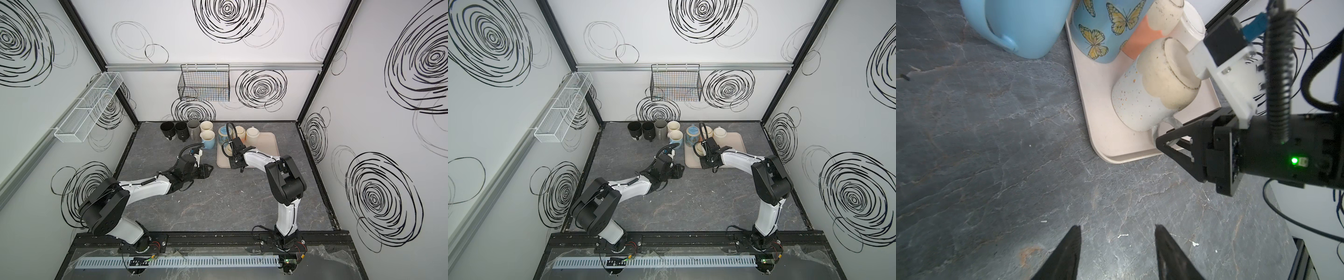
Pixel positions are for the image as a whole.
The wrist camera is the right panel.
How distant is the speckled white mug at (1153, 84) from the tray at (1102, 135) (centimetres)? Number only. 9
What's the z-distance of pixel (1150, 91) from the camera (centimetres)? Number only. 18
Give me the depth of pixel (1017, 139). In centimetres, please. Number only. 16
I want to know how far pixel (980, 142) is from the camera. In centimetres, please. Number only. 14
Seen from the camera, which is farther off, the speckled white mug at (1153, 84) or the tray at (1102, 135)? tray
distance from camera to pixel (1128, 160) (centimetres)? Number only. 20
